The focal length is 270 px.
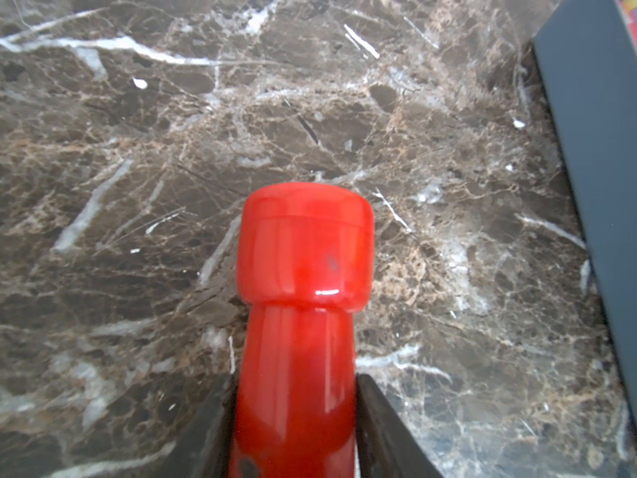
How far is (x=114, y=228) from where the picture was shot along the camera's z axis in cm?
9.9

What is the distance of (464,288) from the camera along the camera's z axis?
13.4 centimetres

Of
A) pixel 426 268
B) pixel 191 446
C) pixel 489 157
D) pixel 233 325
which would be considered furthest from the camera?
pixel 489 157

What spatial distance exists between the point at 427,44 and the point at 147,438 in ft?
0.751

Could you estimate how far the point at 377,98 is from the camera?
148 mm

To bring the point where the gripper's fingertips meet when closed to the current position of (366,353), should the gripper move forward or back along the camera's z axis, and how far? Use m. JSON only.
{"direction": "forward", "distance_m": 0.019}

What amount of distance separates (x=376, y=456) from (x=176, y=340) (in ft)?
0.245

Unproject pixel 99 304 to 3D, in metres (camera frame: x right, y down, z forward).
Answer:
(-0.081, 0.023, 0.092)

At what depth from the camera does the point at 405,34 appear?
0.166 m

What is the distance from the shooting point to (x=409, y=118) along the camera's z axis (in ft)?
0.494

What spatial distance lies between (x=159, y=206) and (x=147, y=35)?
83 mm

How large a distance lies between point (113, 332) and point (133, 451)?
0.038 m

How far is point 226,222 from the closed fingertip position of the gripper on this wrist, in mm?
67

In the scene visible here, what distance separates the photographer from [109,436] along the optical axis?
3.32 inches

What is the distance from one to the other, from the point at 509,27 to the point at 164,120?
227 millimetres

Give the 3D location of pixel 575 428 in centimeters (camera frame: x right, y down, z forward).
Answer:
(11.5, 8.0, 13.1)

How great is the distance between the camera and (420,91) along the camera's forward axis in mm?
158

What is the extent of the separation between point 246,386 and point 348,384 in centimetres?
3.0

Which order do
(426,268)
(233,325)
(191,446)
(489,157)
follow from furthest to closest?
(489,157) → (426,268) → (233,325) → (191,446)

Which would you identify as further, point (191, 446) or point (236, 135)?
point (236, 135)

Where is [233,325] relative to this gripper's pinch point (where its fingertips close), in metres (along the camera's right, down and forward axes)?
(-0.025, -0.018, 0.008)

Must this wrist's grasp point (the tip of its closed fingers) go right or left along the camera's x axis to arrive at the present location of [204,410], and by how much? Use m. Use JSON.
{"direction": "left", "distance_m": 0.024}

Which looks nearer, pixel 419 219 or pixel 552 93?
pixel 419 219

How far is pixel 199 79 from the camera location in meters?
0.124

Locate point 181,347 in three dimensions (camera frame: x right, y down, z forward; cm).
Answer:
(-5.2, 3.8, 9.6)

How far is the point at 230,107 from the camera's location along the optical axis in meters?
0.125

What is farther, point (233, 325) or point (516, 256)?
point (516, 256)
